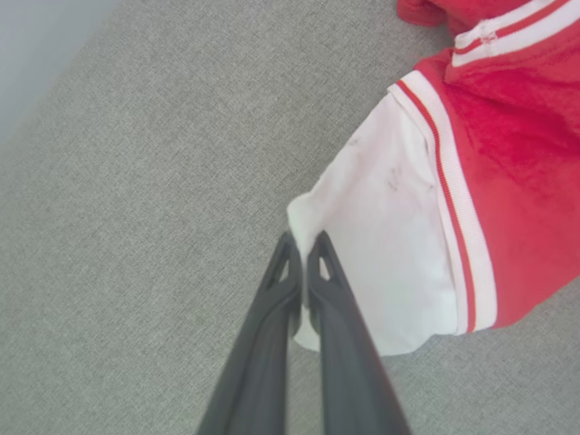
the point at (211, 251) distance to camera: 21.4 cm.
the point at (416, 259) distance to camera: 15.3 cm.
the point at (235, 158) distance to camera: 21.6 cm.
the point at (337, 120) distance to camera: 20.1 cm.
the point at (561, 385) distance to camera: 17.2 cm.
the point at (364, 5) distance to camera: 20.4 cm.
